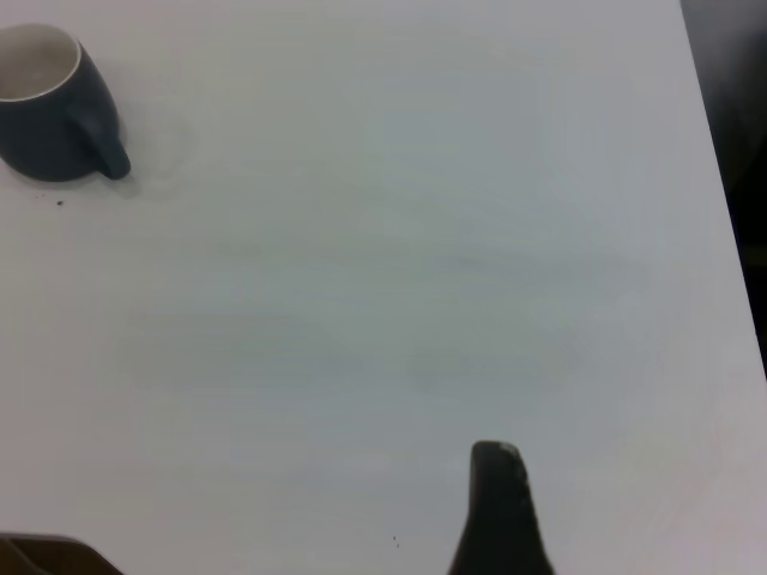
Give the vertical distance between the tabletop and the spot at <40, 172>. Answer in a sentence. It's 17 mm up.
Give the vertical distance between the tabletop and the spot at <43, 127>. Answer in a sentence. Its height is 67 mm.
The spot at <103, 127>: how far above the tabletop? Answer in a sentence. It's 57 mm up.
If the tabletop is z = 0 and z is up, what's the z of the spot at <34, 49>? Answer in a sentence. It's 87 mm up.
